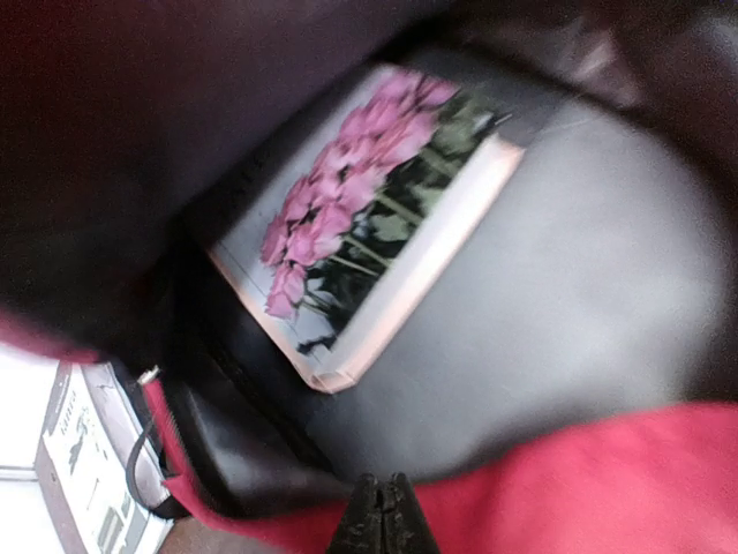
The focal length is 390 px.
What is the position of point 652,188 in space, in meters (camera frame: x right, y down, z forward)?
(0.148, -0.054, 0.170)

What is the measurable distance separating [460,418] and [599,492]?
0.080 m

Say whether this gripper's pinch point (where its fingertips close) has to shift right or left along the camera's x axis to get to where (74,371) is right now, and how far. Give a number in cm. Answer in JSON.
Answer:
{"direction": "left", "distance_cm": 32.6}

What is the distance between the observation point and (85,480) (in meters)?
0.277

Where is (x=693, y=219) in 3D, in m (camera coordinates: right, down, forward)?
(0.166, -0.036, 0.156)

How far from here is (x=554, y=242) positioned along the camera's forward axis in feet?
0.612

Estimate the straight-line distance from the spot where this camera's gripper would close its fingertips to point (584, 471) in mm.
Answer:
82

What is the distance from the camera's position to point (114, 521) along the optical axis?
0.245 meters

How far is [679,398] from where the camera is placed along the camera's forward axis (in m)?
0.139

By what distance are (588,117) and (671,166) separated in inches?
2.30

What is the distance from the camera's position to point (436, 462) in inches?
7.10

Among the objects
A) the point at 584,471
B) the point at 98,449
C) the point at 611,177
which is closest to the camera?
the point at 584,471

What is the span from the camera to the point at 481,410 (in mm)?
180

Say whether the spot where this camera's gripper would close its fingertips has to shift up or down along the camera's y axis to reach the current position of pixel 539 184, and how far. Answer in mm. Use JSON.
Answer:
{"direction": "up", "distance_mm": 111}

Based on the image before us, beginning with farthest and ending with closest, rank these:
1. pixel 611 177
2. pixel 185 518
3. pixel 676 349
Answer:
pixel 185 518 → pixel 611 177 → pixel 676 349

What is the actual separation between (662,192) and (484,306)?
12.0cm

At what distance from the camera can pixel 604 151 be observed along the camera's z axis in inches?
7.34

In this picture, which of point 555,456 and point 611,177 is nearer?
point 555,456

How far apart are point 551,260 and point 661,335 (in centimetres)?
6.8

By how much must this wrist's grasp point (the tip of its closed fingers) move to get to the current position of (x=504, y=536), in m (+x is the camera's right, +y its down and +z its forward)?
(0.047, 0.041, 0.028)

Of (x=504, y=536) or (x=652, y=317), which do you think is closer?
(x=504, y=536)

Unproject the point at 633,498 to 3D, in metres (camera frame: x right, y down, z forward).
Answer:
(0.093, 0.076, 0.107)

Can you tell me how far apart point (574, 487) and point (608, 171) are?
16.2 cm

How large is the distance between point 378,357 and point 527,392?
0.268ft

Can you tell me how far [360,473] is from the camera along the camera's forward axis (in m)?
0.196

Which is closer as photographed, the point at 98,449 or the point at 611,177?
the point at 611,177

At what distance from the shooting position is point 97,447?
0.895ft
